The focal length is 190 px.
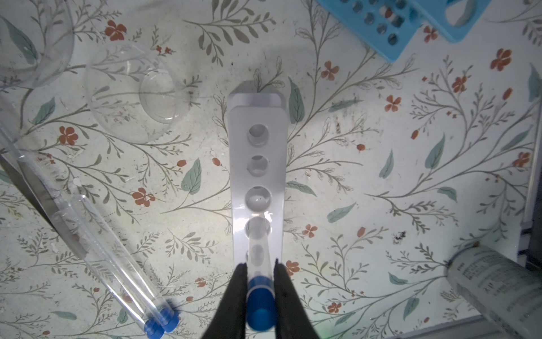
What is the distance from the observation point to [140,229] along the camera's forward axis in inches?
7.32

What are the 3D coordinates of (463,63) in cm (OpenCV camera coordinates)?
(16.9, -7.9, 15.8)

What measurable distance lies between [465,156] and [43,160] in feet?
1.255

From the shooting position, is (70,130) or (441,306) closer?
(70,130)

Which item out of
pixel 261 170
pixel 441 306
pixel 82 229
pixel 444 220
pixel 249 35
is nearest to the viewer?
pixel 261 170

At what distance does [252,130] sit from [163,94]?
0.291ft

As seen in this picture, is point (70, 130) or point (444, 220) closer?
point (70, 130)

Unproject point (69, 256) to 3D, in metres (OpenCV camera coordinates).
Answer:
(-0.193, 0.086, 0.191)

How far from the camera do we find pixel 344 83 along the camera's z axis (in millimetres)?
159

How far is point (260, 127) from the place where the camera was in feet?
0.393

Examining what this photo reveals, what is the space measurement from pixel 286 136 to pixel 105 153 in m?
0.158

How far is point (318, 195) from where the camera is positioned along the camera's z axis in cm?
18.5

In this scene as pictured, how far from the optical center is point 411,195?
0.619 ft

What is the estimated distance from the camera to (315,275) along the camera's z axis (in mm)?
210

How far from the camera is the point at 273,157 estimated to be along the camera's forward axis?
12.3 cm

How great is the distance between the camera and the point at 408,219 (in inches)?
7.71

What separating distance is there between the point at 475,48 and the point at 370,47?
0.088m

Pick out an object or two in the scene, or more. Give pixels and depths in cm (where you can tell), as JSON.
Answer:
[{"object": "small white rack", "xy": [258, 164], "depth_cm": 12.4}, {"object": "clear labelled bottle", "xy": [498, 290]}, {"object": "blue-capped tube", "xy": [258, 255]}]
